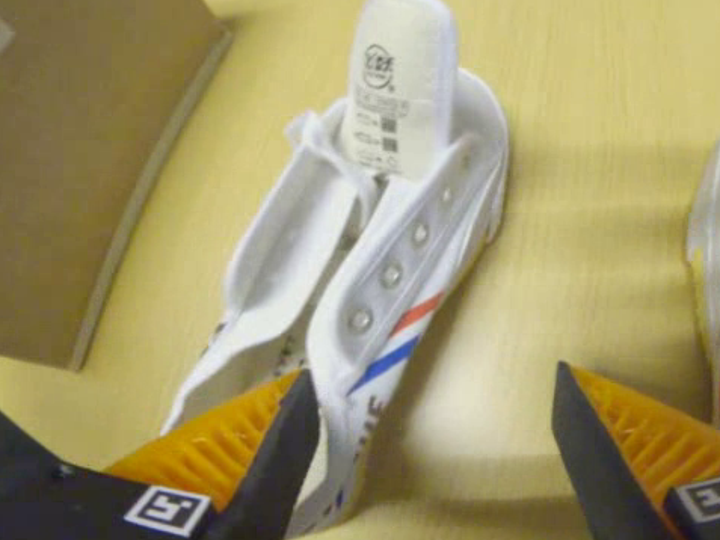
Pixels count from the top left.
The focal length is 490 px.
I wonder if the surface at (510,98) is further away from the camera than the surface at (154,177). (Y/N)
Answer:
N
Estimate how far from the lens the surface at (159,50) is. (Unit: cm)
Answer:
26.5 cm
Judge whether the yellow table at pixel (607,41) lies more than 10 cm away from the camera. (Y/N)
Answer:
Y
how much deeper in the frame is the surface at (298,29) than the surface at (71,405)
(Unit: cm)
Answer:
4.2 cm
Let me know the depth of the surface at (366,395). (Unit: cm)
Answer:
16.0 cm
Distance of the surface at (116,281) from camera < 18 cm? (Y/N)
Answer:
N
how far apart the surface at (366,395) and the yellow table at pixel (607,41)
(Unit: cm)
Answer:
25.3 cm
